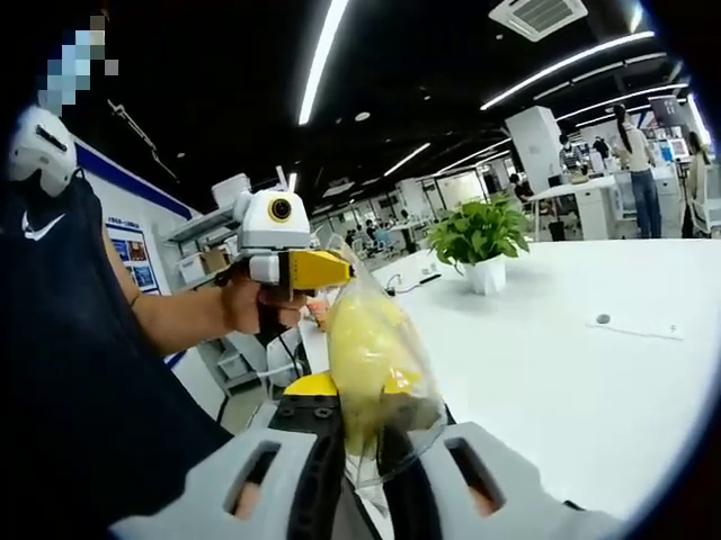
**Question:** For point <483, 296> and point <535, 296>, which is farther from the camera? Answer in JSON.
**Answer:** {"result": "point <483, 296>"}

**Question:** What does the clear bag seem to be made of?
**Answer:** Thin transparent plastic

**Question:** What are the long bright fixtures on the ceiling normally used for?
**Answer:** Lighting the room

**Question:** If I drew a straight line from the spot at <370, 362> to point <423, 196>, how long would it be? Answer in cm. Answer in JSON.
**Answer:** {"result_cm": 594.9}

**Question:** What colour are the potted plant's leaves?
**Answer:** The plant's leaves are green.

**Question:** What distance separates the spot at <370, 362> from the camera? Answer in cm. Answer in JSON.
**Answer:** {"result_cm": 8.1}

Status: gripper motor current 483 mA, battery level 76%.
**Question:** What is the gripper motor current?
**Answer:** The gripper motor current is 483 mA.

